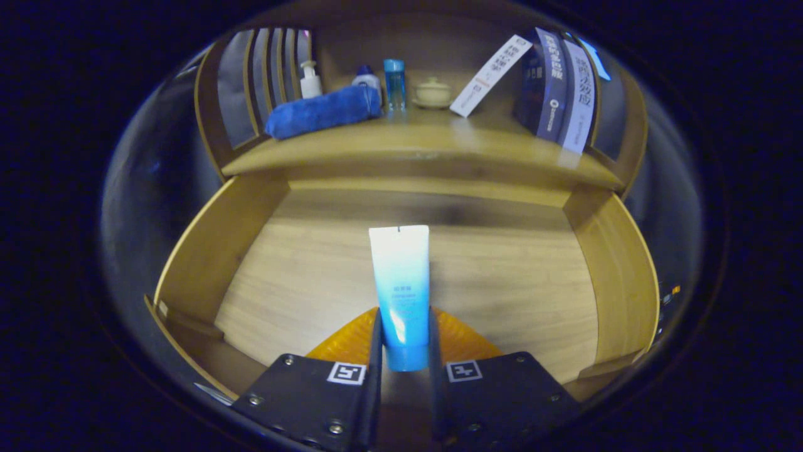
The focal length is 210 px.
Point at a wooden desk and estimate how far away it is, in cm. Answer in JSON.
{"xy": [426, 147], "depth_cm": 16.3}
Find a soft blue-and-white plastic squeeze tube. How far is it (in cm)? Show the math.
Position in the image: (400, 285)
Edge pixels: (378, 300), (429, 297)
Apparent span = sqrt((429 - 378)**2 + (300 - 297)**2) = 51 px
Real span ~ 3.2 cm
Distance from the camera = focal length * real span / apparent span = 210 * 3.2 / 51 = 13.2 cm
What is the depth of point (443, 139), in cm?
18.4
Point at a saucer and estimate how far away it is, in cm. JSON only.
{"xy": [433, 105], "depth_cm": 31.7}
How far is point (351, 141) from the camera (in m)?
0.189
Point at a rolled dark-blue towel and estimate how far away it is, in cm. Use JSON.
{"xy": [322, 110], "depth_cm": 21.2}
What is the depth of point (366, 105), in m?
0.229
